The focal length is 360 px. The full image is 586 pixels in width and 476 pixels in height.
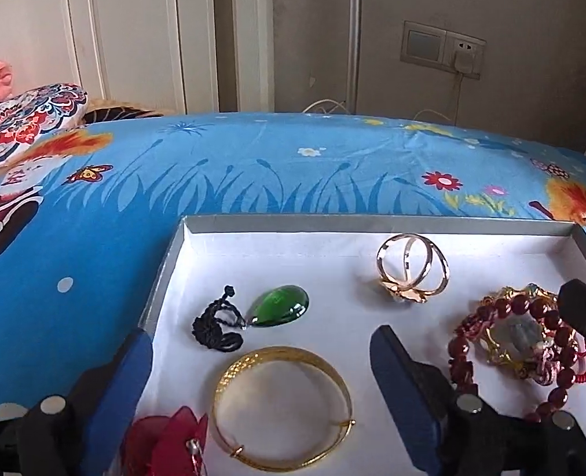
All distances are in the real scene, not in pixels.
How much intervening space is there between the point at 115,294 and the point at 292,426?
132 mm

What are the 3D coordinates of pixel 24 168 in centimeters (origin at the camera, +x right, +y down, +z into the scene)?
(-28.9, -7.8, 30.3)

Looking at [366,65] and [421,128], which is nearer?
[421,128]

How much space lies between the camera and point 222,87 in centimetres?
73.3

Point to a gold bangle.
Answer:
[284,412]

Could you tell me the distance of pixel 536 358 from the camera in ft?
0.481

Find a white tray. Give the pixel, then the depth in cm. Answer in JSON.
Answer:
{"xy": [378, 231], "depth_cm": 21.4}

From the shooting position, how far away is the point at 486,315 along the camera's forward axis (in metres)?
0.171

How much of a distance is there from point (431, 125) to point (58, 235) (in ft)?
1.386

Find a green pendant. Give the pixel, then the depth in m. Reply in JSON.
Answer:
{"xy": [281, 303], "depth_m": 0.188}

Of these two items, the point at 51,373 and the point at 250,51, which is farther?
the point at 250,51

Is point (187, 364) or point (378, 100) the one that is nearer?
point (187, 364)

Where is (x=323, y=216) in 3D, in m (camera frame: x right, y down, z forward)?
(0.018, -0.012, 0.209)

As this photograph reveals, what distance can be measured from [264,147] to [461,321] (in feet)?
0.785

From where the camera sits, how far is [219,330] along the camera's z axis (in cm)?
17.4

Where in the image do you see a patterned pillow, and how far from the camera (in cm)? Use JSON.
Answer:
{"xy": [9, 140], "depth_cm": 44.3}

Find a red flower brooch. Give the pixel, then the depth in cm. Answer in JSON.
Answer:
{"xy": [167, 463], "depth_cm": 9.5}

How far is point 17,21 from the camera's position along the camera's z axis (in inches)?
25.81

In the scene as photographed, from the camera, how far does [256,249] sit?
0.696 feet

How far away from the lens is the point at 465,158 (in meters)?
0.354

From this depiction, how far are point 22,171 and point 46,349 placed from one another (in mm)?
244

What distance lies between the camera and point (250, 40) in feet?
2.056

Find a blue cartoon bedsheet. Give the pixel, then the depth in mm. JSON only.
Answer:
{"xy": [158, 186], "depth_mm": 288}
